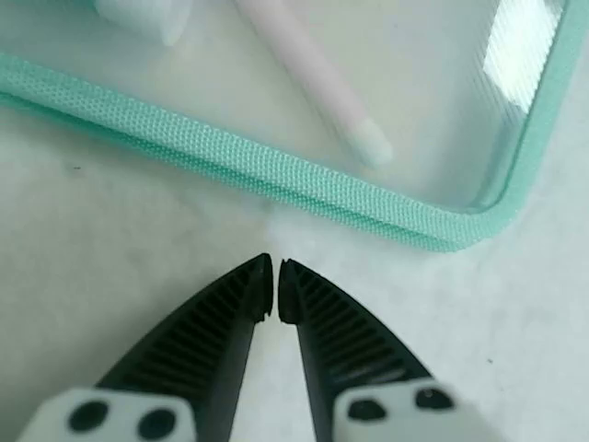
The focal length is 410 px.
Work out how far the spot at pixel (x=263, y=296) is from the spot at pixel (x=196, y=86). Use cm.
9 cm
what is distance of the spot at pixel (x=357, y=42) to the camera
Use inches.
7 in
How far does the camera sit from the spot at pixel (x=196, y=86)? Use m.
0.16 m
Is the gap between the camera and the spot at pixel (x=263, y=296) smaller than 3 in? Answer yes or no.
no
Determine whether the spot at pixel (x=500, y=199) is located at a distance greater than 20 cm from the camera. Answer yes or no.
no
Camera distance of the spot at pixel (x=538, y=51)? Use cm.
18 cm
